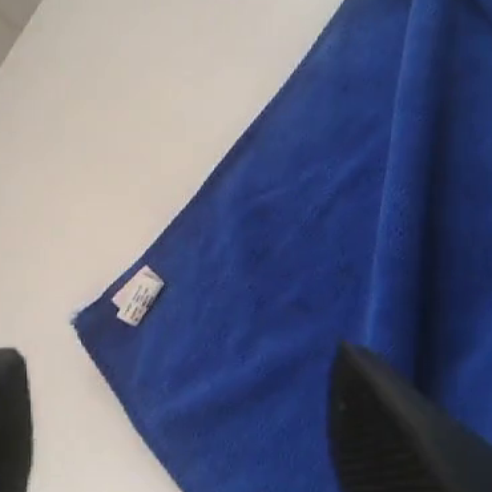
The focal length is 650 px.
(1) Turn this picture through a half turn: is the blue towel at (403, 209) then on the right or left of it?
Solution: left
(2) Which side of the white care label at (134, 298) would you tap to send it away from the middle of the picture, left or right?
Solution: right
